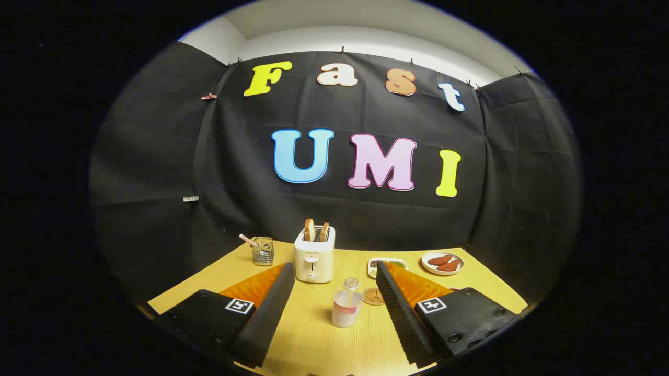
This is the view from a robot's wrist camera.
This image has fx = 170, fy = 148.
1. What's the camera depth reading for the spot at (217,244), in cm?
79.5 cm
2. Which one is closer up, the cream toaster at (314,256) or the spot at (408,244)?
the cream toaster at (314,256)
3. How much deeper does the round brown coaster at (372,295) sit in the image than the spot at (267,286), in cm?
32.2 cm
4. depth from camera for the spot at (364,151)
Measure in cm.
81.7 cm
